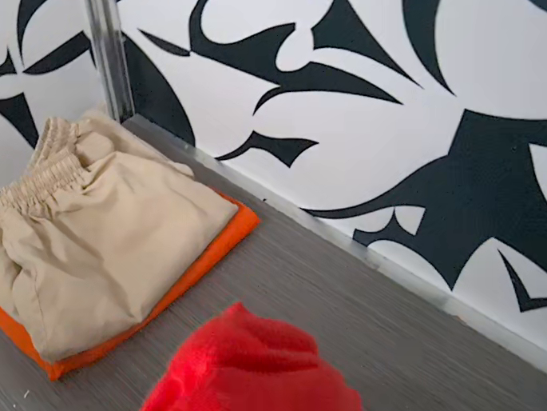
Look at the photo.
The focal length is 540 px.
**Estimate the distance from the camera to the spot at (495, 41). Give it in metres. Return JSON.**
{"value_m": 0.500}

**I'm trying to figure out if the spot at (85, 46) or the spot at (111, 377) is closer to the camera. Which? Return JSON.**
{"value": "spot at (111, 377)"}

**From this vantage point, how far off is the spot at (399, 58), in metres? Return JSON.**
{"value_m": 0.555}

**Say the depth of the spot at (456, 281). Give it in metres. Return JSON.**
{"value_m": 0.635}

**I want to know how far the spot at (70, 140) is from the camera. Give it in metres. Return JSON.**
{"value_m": 0.649}

